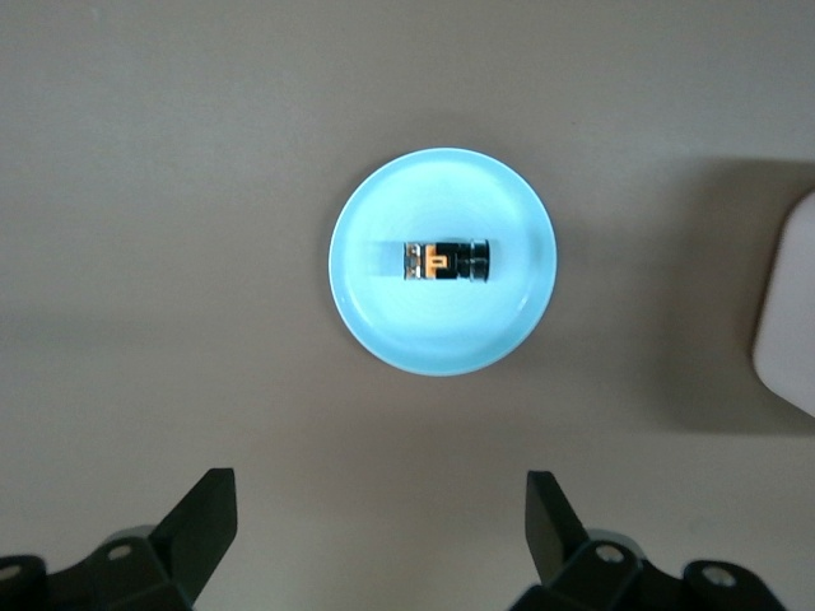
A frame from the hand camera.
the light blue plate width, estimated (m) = 0.186
